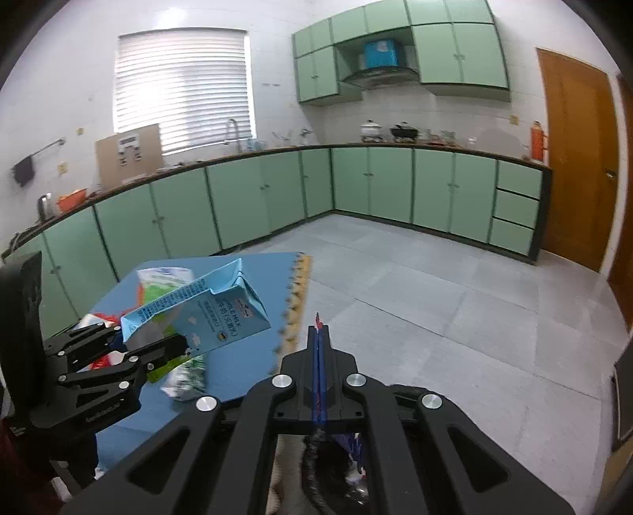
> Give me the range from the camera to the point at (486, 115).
about 1.521 m
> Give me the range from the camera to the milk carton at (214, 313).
about 0.162 m
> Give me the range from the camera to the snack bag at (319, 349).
about 0.104 m
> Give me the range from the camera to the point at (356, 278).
about 1.458 m
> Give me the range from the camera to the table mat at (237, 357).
about 0.309 m
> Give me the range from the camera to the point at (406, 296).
about 1.255 m
